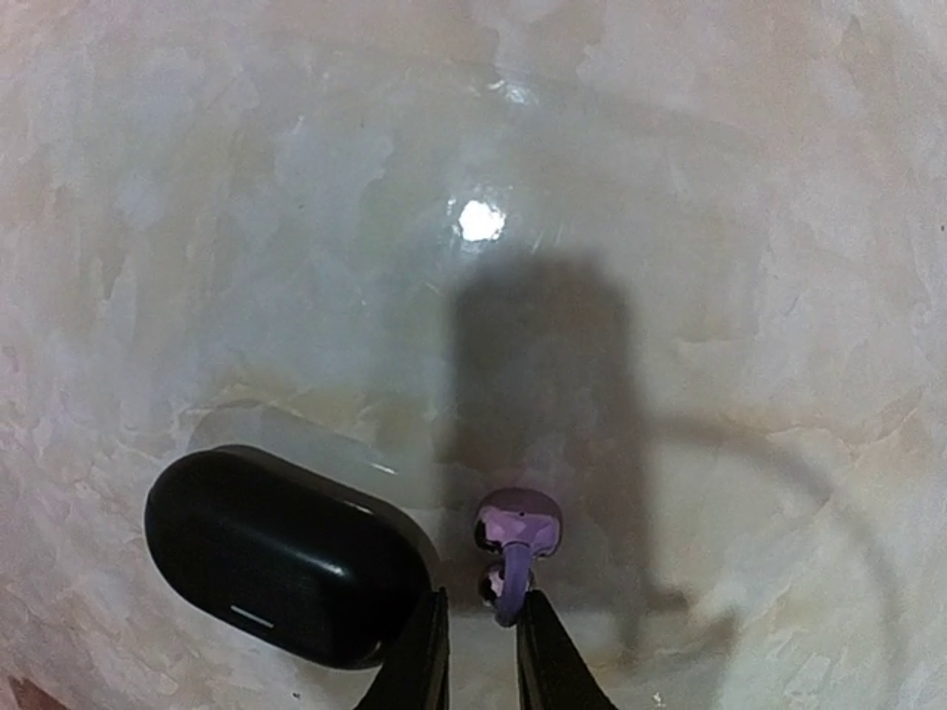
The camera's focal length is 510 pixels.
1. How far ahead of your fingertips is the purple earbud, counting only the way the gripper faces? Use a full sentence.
Measured along the approach axis, the fingertips are short of the purple earbud by 0.9 centimeters.
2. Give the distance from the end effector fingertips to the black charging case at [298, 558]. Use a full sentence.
The distance from the fingertips to the black charging case is 3.8 centimeters.
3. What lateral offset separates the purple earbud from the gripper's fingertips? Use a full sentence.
The arm's lateral step to align the jaws with the purple earbud is 0.7 centimeters right.
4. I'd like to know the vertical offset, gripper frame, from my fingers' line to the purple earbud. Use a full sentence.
The gripper-frame vertical offset from the gripper line to the purple earbud comes out to 1.7 centimeters up.
